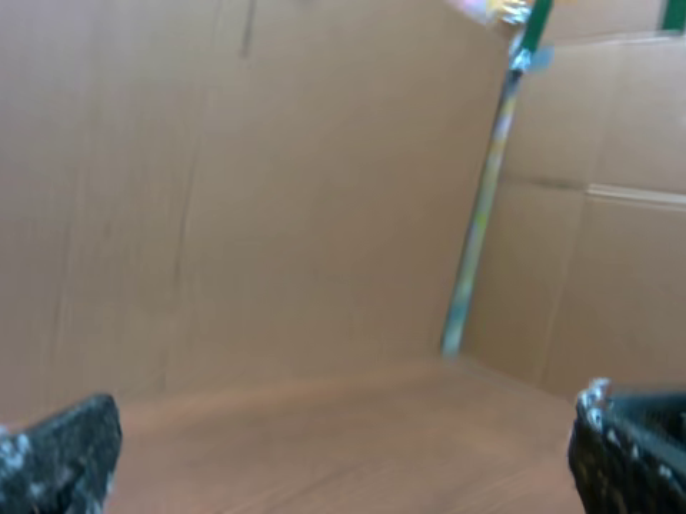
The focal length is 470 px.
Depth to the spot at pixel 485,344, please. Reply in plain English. The camera is separated from the spot at pixel 485,344 by 43.9 inches.
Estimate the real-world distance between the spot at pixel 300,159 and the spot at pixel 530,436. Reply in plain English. The estimated distance from the spot at pixel 530,436 to the spot at pixel 300,159 is 23.1 inches.
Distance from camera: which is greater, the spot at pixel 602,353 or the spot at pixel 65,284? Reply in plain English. In terms of distance to the camera, between the spot at pixel 602,353 and the spot at pixel 65,284 the larger belongs to the spot at pixel 602,353.
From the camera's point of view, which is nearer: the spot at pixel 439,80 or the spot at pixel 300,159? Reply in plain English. Of the spot at pixel 300,159 and the spot at pixel 439,80, the one nearer the lens is the spot at pixel 300,159.
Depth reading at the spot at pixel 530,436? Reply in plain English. From the lens, the spot at pixel 530,436 is about 29.4 inches away.
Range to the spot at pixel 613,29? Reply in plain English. The distance between the lens and the spot at pixel 613,29 is 35.9 inches.
